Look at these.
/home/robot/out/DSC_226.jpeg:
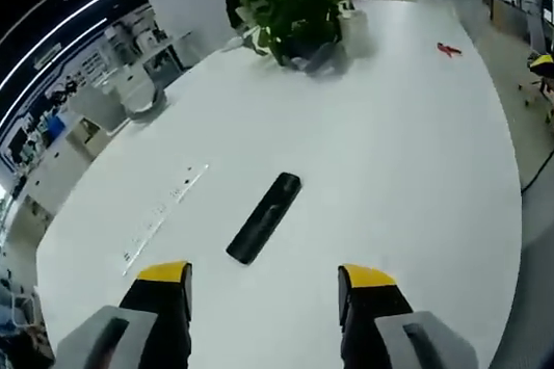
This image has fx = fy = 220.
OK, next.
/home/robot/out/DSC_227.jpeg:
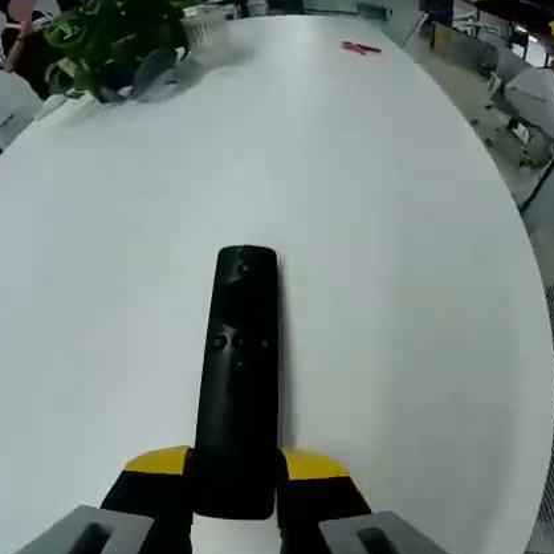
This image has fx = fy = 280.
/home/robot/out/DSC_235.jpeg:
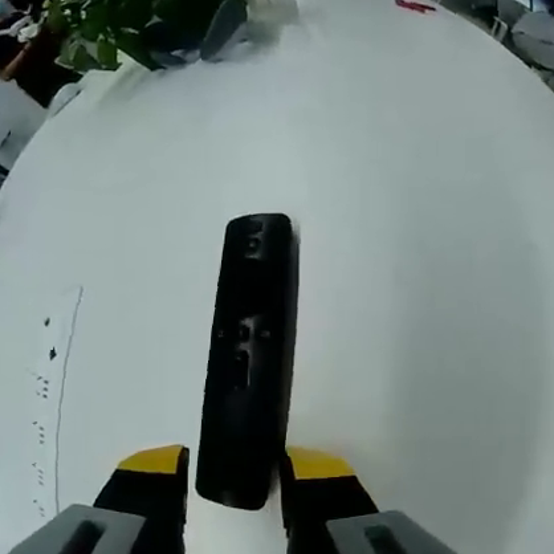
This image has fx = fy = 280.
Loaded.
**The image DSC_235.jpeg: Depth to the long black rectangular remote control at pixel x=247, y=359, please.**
Maybe 13.2 centimetres.

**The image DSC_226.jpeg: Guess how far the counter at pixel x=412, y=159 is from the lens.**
That's 29.2 centimetres.

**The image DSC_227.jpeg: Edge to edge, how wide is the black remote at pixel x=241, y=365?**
About 3.6 centimetres across.

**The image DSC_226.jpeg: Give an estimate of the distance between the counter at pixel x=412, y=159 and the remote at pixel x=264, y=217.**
24.7 centimetres or so.

